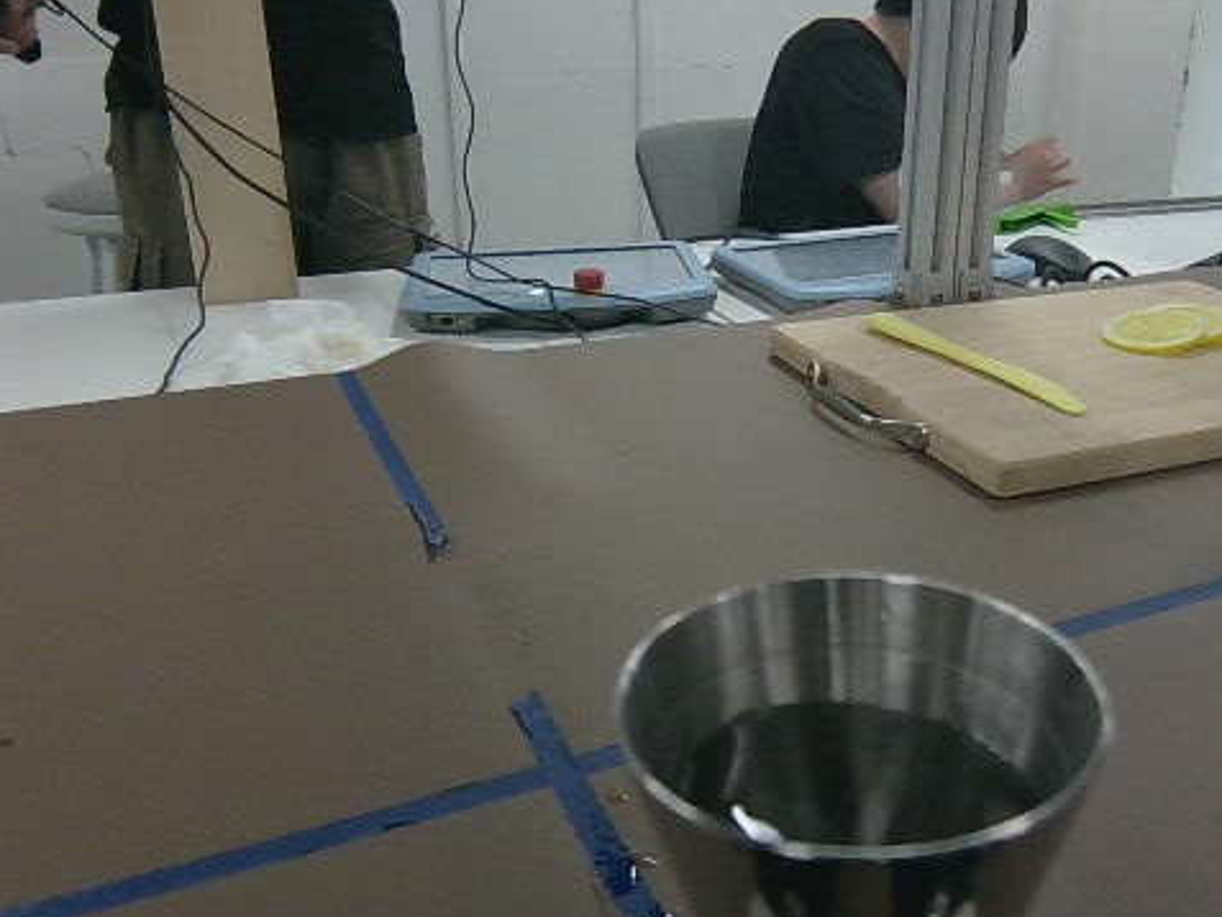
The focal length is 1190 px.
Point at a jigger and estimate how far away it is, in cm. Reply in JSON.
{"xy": [859, 810], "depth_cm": 20.3}
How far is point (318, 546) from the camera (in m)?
0.476
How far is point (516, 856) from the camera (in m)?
0.311
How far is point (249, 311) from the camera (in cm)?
116.9
